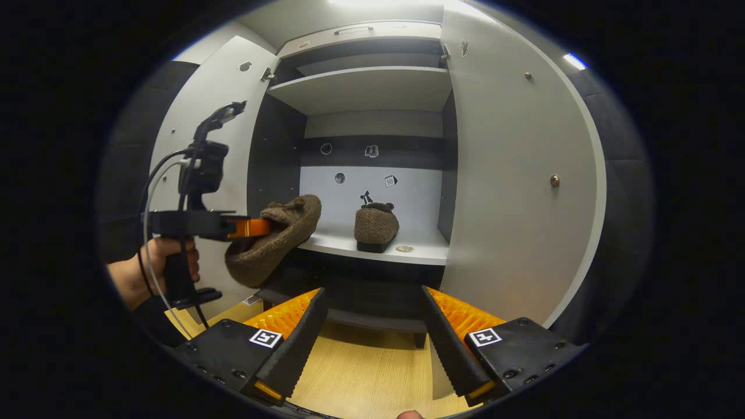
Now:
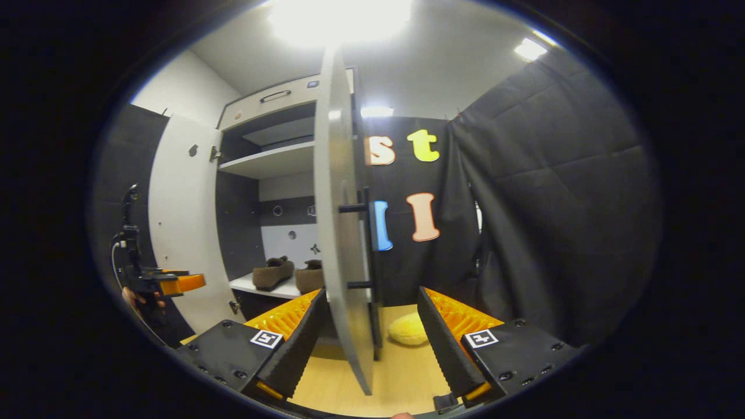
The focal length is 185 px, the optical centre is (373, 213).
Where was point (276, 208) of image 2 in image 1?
[324, 145]
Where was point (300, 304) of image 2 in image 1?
on the gripper
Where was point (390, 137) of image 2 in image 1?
hidden
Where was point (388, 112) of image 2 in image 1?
hidden
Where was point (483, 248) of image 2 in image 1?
hidden
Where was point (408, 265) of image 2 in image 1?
hidden
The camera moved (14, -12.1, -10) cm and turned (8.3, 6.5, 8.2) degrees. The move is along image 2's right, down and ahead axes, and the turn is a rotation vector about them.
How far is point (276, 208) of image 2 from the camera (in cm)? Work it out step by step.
In image 1: (324, 145)
Lens distortion: too large to triangulate
Depth by eye ≈ 70.2 cm
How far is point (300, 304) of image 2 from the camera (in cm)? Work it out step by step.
In image 1: it moves with the camera, so can't triangulate
Depth by eye ≈ 11.3 cm
